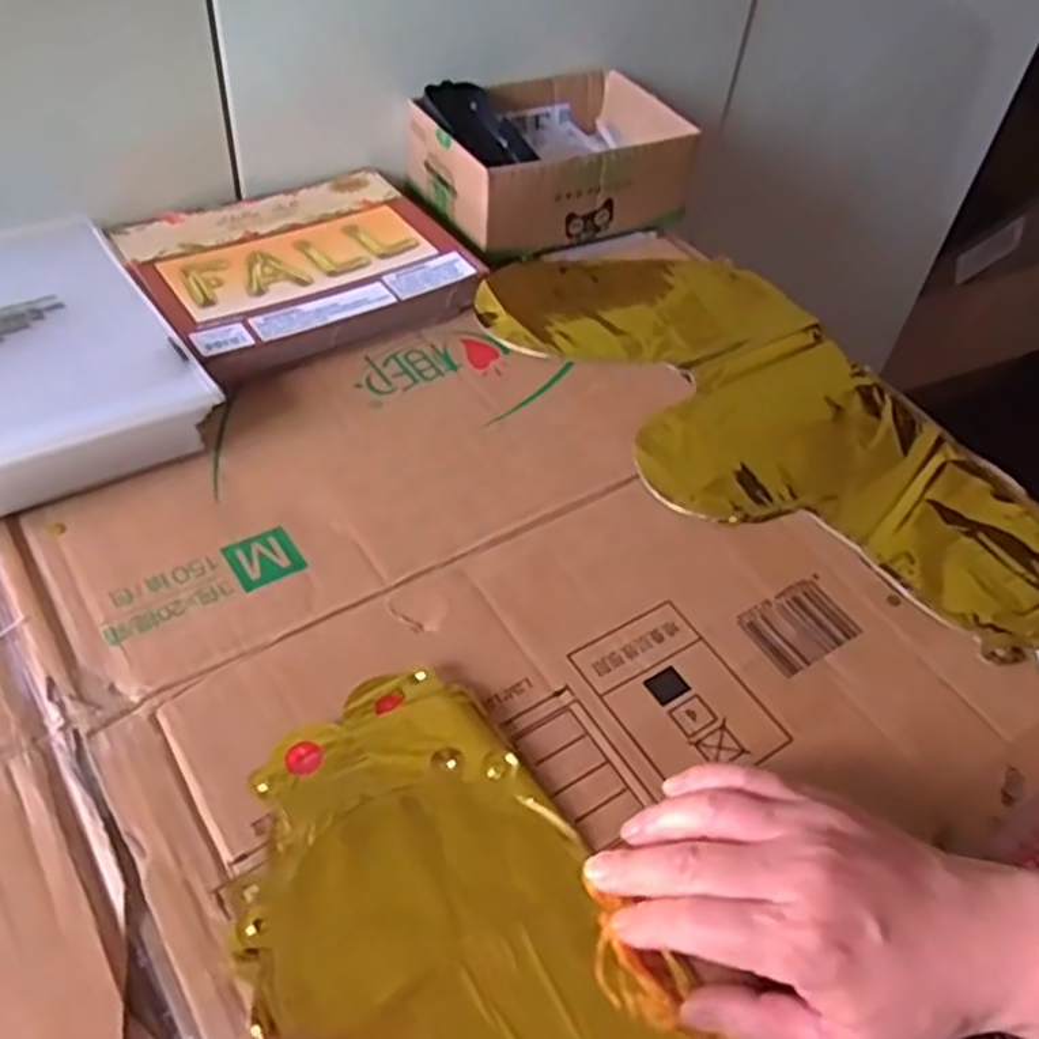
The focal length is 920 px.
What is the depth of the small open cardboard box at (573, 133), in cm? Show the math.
Edges: (409, 180), (700, 131)
True size ≈ 22.3 cm
Size in pixels = √((700 − 409)² + (180 − 131)²) = 295 px
Distance from the camera = focal length × true size ÷ size in pixels = 920 × 22.3 ÷ 295 = 69.5 cm
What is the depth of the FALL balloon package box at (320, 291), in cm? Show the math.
Edges: (109, 232), (484, 272)
True size ≈ 25.7 cm
Size in pixels = √((484 − 109)² + (272 − 232)²) = 377 px
Distance from the camera = focal length × true size ÷ size in pixels = 920 × 25.7 ÷ 377 = 62.7 cm
